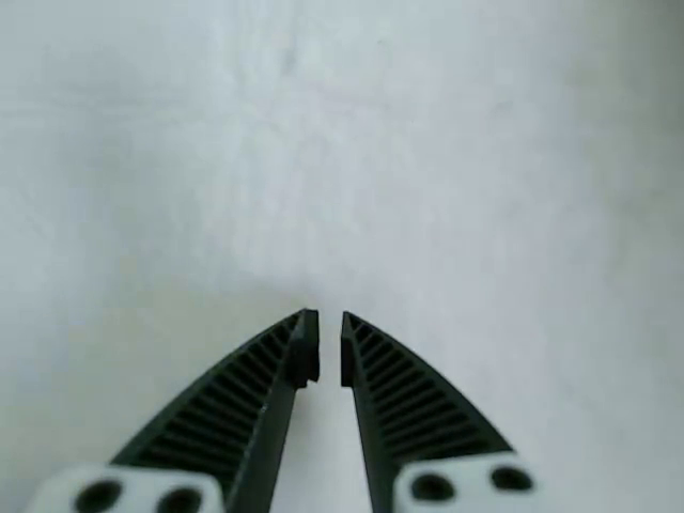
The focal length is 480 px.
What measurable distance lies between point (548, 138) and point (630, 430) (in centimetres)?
8.9

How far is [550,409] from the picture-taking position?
0.458ft

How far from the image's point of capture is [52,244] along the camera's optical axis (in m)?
0.172

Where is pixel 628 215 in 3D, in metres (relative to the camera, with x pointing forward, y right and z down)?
(0.146, 0.086, -0.012)

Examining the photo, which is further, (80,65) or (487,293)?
(80,65)

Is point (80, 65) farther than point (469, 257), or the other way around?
point (80, 65)

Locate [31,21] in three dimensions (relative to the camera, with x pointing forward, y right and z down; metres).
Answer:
(0.190, -0.123, -0.092)

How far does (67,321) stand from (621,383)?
176 mm

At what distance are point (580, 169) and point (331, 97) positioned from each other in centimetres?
8.4

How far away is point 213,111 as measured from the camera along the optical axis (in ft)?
0.564

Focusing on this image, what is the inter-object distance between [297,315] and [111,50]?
13.0cm

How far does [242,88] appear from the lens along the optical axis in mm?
172

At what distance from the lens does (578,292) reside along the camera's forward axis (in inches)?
5.67

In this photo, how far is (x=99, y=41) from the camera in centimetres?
18.4

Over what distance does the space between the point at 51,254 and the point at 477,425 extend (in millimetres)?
155

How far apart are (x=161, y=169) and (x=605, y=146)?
0.147 m

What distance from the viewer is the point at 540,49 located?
0.522 feet

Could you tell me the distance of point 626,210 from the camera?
0.146 m

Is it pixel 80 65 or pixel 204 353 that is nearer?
pixel 204 353

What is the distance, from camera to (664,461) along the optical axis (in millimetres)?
133

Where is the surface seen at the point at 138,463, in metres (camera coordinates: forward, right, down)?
(0.082, -0.035, 0.035)
